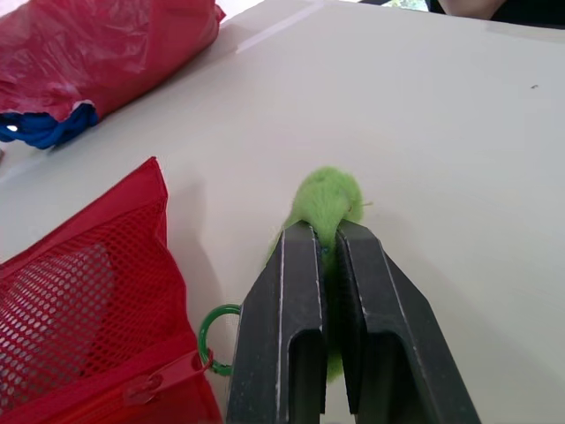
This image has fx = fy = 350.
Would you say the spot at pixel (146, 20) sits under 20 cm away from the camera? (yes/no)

No

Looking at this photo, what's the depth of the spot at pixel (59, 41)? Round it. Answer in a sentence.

In camera coordinates, the spot at pixel (59, 41) has a depth of 38 cm.

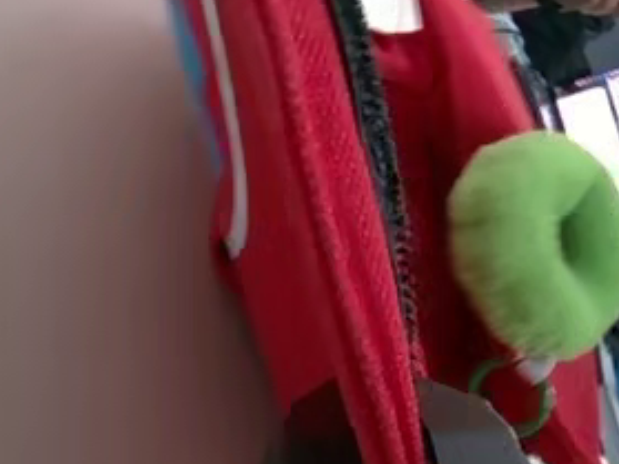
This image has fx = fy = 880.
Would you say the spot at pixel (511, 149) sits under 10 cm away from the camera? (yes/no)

No

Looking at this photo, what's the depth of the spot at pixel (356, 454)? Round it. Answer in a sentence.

In camera coordinates, the spot at pixel (356, 454) has a depth of 7 cm.

